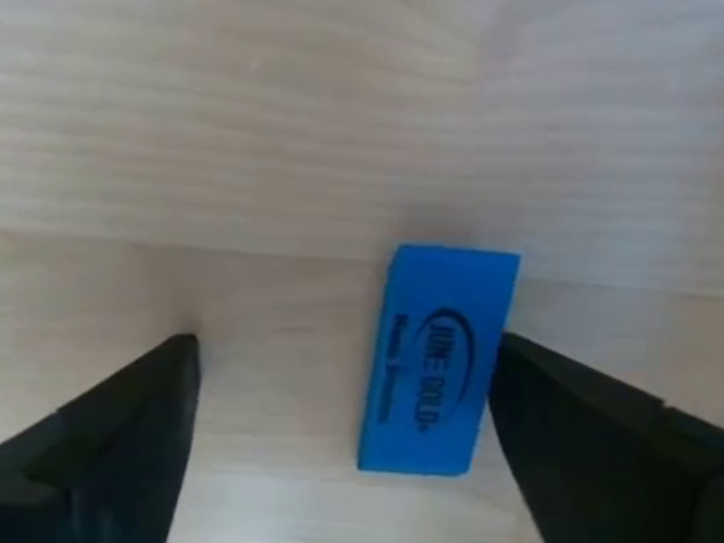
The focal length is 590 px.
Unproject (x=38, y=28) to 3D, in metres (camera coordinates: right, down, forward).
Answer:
(-0.046, -0.035, 0.079)

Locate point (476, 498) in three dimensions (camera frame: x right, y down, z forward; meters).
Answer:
(0.023, 0.047, 0.124)

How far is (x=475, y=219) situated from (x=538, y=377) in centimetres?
2.7

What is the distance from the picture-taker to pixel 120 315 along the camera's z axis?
98 millimetres

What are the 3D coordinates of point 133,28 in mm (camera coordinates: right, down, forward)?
(-33, -35, 80)

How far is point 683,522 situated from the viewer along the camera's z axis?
0.067m

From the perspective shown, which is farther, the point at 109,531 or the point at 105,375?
the point at 105,375

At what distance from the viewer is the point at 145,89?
8.4 centimetres

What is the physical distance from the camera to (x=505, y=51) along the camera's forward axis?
0.088 m

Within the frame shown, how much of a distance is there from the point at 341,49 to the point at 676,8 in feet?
0.161

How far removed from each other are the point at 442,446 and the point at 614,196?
52 millimetres

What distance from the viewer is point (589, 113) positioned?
94 millimetres

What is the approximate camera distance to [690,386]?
0.388 ft

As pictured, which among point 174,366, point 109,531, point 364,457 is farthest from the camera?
point 364,457

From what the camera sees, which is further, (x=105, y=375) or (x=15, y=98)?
(x=105, y=375)

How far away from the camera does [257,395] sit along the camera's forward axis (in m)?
0.108

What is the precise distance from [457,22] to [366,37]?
13 millimetres

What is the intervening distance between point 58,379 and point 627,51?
0.109 metres

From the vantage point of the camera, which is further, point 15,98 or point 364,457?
point 364,457

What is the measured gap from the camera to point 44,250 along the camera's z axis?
0.301 ft

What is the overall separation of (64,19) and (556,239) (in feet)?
0.276

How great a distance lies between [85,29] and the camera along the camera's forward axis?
3.13 inches

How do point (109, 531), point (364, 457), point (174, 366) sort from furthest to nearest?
point (364, 457), point (174, 366), point (109, 531)
